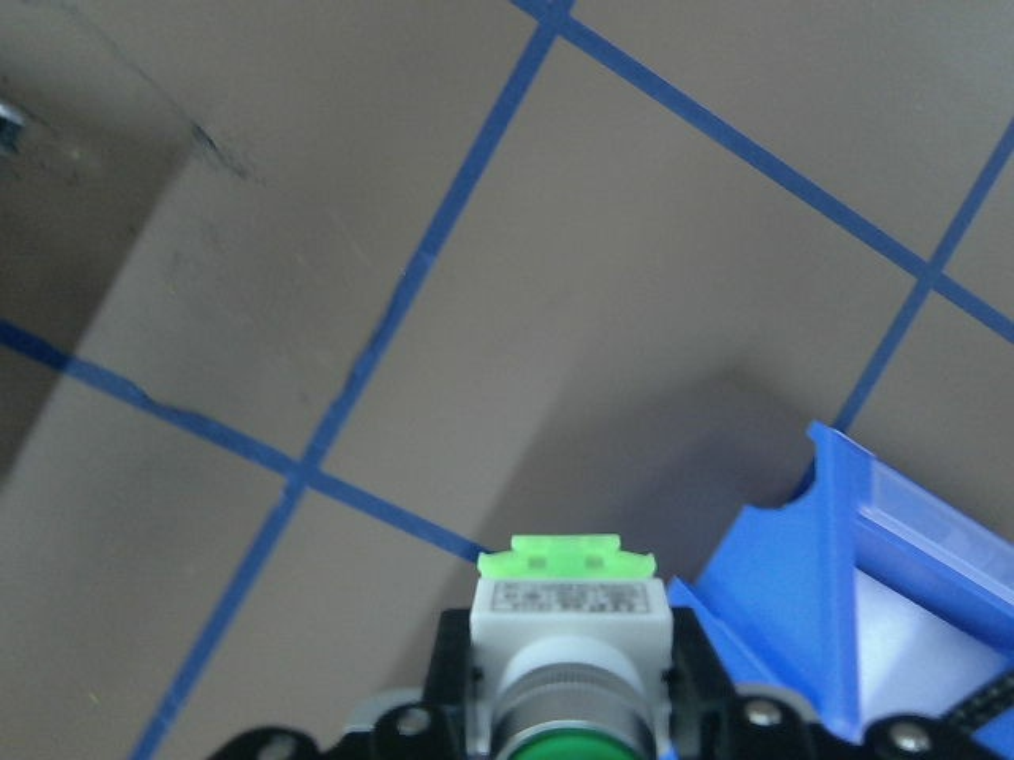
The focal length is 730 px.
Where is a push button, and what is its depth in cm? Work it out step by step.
Location: (567, 632)
Edge pixels: (471, 647), (672, 647)
Span in pixels = 672 - 471 = 201 px
Real span: about 3.9 cm
Distance = focal length * real span / span in pixels = 730 * 3.9 / 201 = 14.2 cm
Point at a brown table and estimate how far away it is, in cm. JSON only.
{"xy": [238, 317], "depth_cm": 32.2}
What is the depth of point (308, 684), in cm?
35.8
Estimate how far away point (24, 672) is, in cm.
33.2
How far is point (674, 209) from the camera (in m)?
0.351
